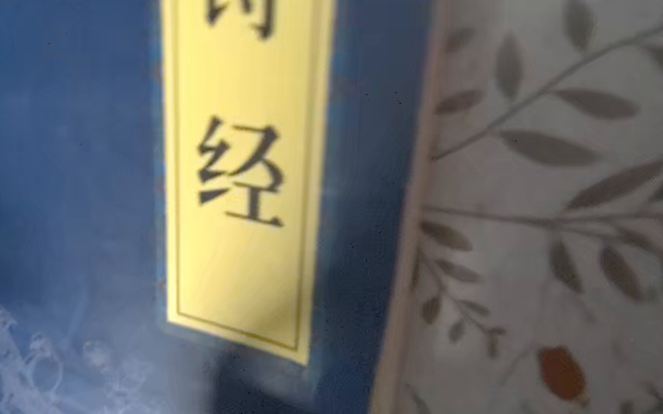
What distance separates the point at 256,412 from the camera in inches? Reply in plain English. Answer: The camera is separated from the point at 256,412 by 4 inches.
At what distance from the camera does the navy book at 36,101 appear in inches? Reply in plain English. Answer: The camera is separated from the navy book at 36,101 by 4 inches.
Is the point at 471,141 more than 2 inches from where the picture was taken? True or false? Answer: true
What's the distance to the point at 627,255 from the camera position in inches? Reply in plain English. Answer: The estimated depth of the point at 627,255 from the camera is 3 inches.
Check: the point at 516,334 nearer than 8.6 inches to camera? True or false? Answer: true
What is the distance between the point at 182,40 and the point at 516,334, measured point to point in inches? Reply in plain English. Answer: The point at 182,40 and the point at 516,334 are 3 inches apart.
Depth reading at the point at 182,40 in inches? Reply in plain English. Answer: The distance from the camera to the point at 182,40 comes out to 3 inches.
